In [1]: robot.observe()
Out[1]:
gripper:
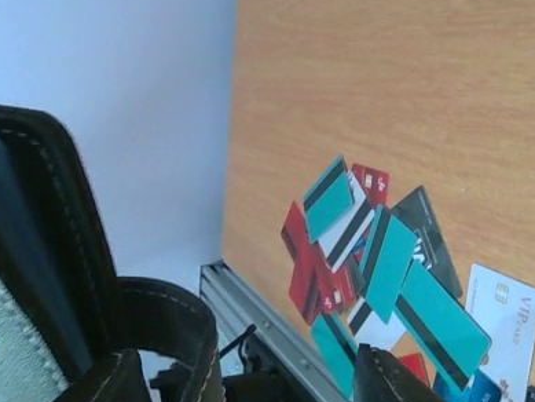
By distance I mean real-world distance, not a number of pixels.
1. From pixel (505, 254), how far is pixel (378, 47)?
I'd say 20.0 cm.
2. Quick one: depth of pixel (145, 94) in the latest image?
Around 78.1 cm.
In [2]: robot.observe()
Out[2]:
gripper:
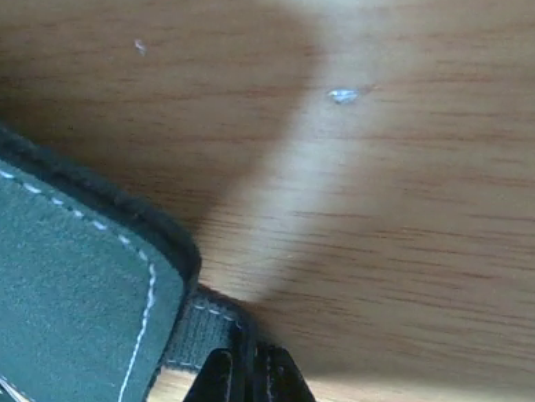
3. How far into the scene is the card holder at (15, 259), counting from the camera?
About 8.0 cm.
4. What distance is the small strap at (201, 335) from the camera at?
Close to 9.3 cm.
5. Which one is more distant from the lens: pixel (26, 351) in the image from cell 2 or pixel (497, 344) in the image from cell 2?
Pixel (26, 351) in the image from cell 2 is further away.
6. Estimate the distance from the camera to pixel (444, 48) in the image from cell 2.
About 5.0 cm from the camera.
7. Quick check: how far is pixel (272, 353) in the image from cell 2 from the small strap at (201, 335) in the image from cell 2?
Straight line: 1.3 cm.
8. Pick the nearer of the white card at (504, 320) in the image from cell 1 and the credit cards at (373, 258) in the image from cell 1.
The white card is in front.
